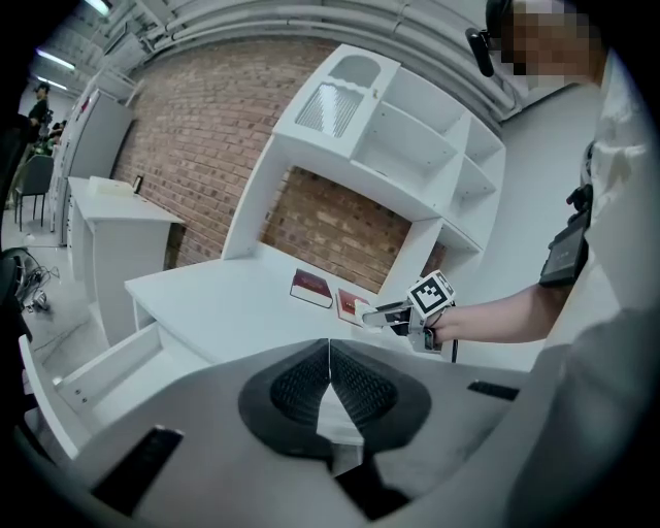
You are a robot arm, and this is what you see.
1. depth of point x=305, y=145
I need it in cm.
approx. 47.2cm
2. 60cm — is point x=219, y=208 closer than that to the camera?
nope
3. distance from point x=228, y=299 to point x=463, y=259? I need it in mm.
approx. 942mm
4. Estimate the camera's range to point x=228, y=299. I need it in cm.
approx. 34.3cm
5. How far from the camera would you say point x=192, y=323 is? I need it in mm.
approx. 221mm
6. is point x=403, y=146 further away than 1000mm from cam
nope
